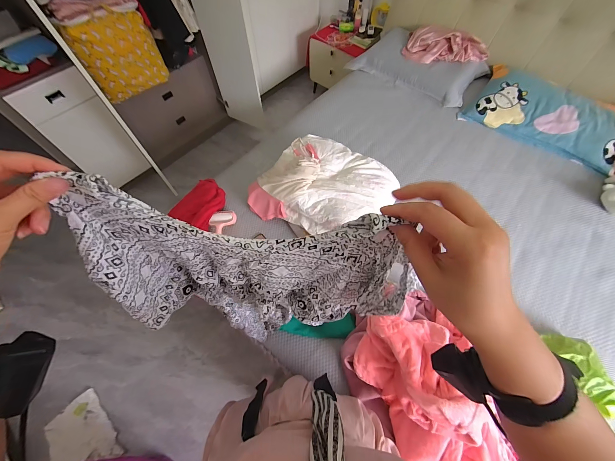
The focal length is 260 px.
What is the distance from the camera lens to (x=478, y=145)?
134.7 centimetres

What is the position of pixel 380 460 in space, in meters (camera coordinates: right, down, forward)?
(0.067, 0.210, 0.237)

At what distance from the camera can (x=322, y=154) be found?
104.8 centimetres

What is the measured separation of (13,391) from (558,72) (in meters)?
2.176

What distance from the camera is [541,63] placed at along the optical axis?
4.537 feet

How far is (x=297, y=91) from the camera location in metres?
2.287

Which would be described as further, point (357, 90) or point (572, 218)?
point (357, 90)

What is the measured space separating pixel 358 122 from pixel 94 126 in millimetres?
1400

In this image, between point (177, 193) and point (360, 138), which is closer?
point (360, 138)

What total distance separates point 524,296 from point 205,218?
1.240m

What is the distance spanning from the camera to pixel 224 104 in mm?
1957

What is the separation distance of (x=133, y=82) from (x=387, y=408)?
6.360ft

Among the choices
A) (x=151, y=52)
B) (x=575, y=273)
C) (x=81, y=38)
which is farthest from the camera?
(x=151, y=52)

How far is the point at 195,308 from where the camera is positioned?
1351 mm

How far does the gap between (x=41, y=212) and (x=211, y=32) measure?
5.973ft

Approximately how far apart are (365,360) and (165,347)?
42.75 inches

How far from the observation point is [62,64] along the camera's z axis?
116.8cm

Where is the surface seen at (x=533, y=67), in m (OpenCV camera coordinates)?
(1.233, -0.892, 1.414)

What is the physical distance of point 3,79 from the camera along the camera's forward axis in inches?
42.15

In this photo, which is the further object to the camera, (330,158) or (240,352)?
(240,352)

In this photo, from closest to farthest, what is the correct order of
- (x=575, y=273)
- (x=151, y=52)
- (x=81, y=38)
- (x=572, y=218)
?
(x=575, y=273) → (x=572, y=218) → (x=81, y=38) → (x=151, y=52)

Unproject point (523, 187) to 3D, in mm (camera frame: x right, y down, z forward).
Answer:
(993, -196, 1190)

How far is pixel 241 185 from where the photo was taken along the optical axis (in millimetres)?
1168
